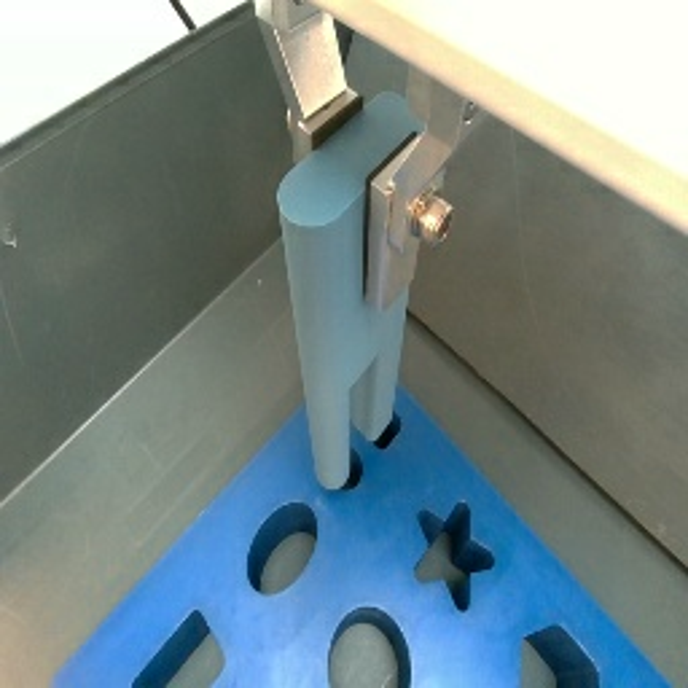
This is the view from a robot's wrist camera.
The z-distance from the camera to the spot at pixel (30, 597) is twenty-seven centimetres.
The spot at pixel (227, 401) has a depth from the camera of thirty-four centimetres.
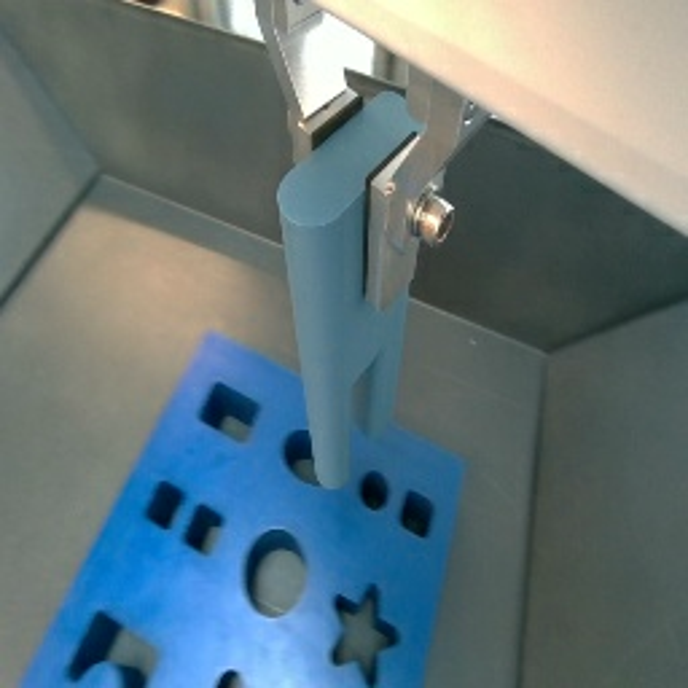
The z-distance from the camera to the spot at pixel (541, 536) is thirty-four centimetres.
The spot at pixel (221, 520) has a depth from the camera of thirty-one centimetres.
